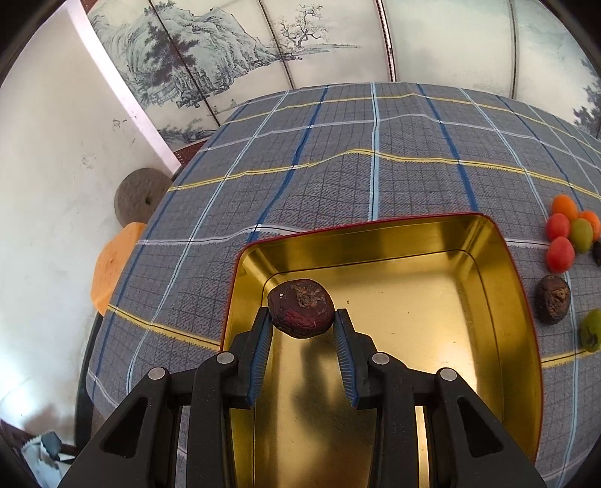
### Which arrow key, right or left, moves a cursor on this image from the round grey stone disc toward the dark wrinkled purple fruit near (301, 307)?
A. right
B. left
A

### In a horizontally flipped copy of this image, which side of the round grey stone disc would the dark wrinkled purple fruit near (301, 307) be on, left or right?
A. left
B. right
A

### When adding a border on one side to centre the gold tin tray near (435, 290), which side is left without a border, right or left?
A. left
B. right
A

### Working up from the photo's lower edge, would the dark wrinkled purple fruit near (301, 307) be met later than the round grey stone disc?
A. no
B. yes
A

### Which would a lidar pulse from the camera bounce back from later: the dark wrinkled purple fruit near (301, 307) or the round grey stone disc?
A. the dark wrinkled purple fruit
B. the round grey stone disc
B

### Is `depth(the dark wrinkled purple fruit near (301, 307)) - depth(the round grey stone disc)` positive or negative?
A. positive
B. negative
B

